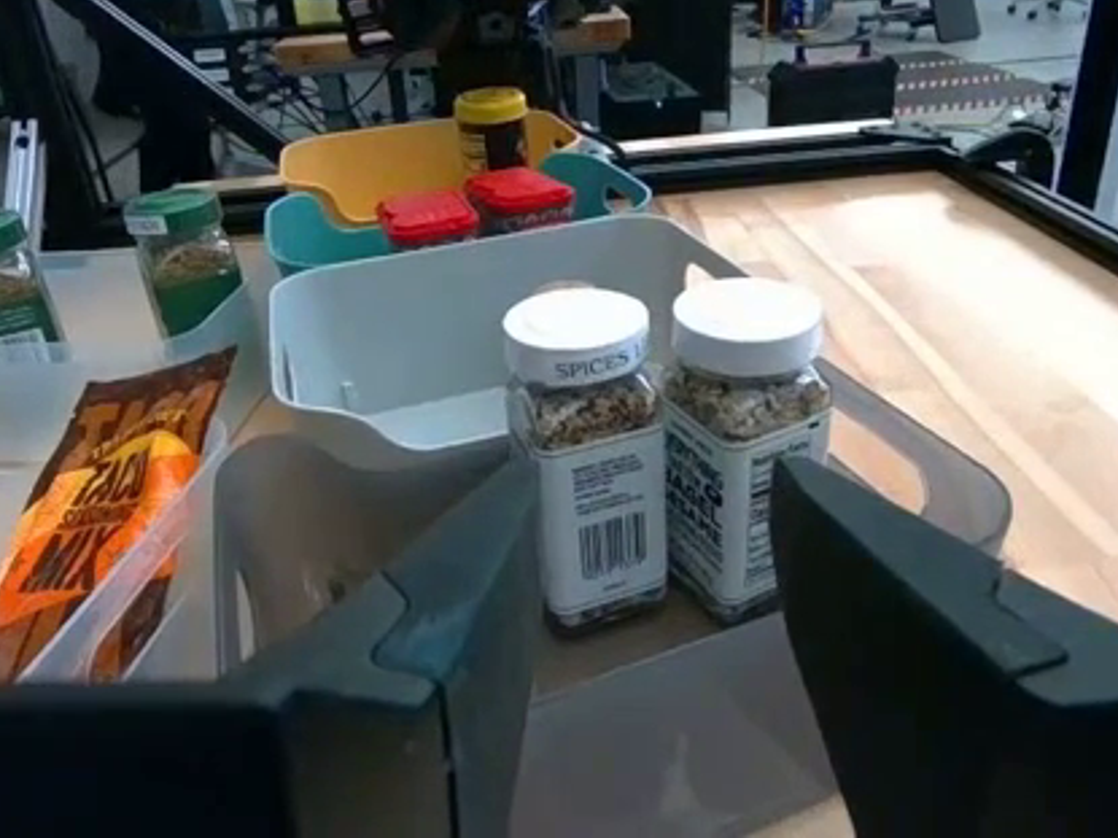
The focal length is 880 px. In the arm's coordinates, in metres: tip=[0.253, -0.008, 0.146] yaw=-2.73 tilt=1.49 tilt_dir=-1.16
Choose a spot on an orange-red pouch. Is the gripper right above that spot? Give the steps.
Orange-red pouch: pixel (114, 502)
Going straight down, the gripper lands: below the image
Gap right in the image ≈ -0.165 m
Gap up in the image ≈ 0.144 m
Image right, in the arm's axes = (cos(yaw), sin(yaw)) = (cos(-2.73), sin(-2.73)) = (-0.916, -0.400)
Image up, in the arm's axes = (-sin(yaw), cos(yaw)) = (0.400, -0.916)
Move = gap right × image right + gap up × image up = -0.165 × (-0.916, -0.400) + 0.144 × (0.400, -0.916) = (0.209, -0.066) m
Goal = tip + move = (0.253, -0.008) + (0.209, -0.066) = (0.462, -0.074) m
Distance to move = √(0.209² + (-0.066)²) = 0.219 m
Lined up (within 0.02 m)? 0.219 ≥ 0.02, so no
